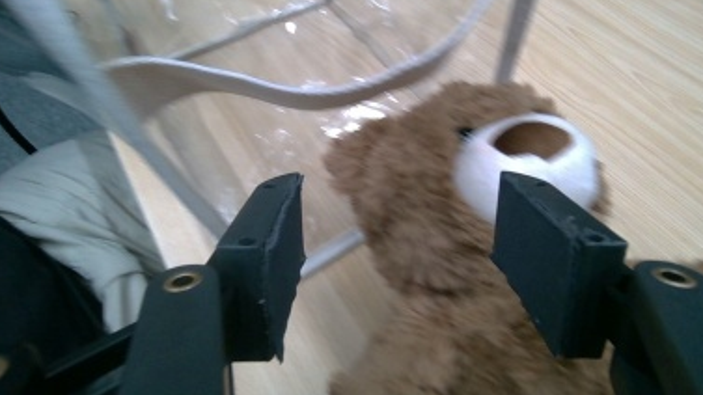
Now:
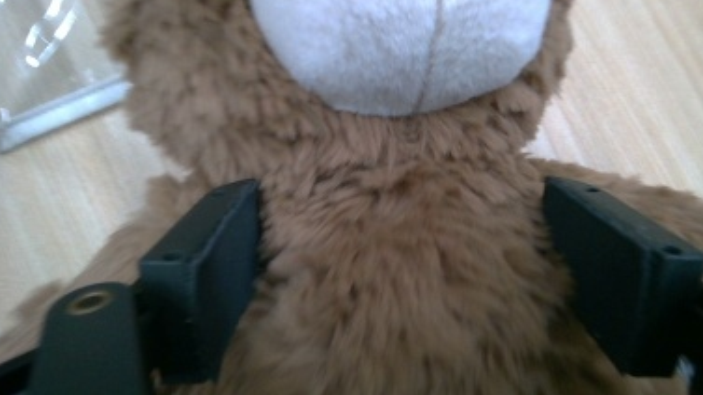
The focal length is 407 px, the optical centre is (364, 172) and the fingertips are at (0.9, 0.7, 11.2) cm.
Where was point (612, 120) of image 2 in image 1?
[651, 235]
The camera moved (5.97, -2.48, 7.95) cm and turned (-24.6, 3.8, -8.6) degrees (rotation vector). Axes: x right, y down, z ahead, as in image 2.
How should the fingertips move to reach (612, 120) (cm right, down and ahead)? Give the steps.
In image 1: (651, 235)
Lens distortion: too large to triangulate
Depth by eye ≈ 21.1 cm
Right of the camera ≈ 13.0 cm
Down from the camera ≈ -2.8 cm
Offset = (right, down, depth) - fingertips = (13.0, -2.8, 21.1) - (0.9, 0.7, 11.2) = (12.1, -3.5, 9.9) cm
Is that point where the fingertips would close? no
